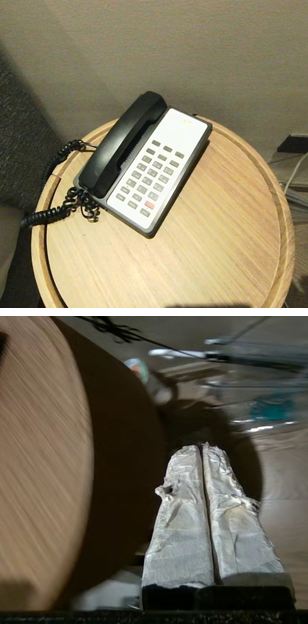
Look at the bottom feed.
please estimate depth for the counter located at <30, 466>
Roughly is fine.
28 cm
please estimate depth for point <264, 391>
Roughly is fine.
59 cm
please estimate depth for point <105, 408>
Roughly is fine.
27 cm
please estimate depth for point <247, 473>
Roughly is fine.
76 cm
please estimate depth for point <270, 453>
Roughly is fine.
72 cm
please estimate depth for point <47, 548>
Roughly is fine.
26 cm
